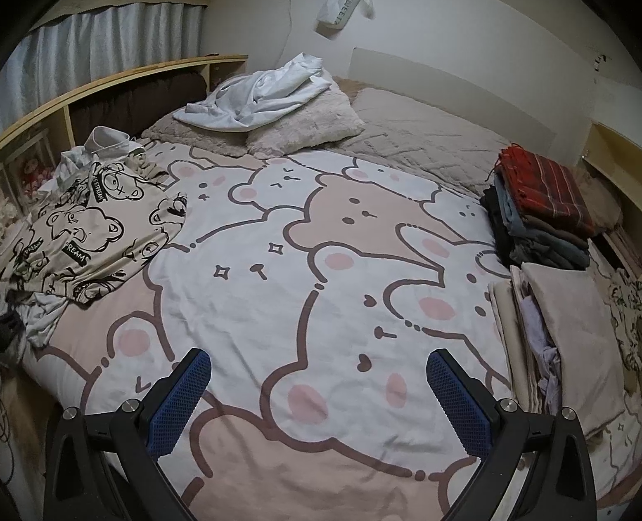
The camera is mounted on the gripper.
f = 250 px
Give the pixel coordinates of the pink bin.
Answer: I don't see a pink bin.
camera to point column 380, row 105 distance pls
Answer: That's 79.8 cm.
Locate a bear-print duvet with one point.
Answer: column 318, row 249
Based on this photo, what's the distance between point column 141, row 152 and point column 257, row 233?
Answer: Around 45.7 cm.
Please verify whether the lens is less than 100 cm from the white garment at column 260, row 97.
Answer: yes
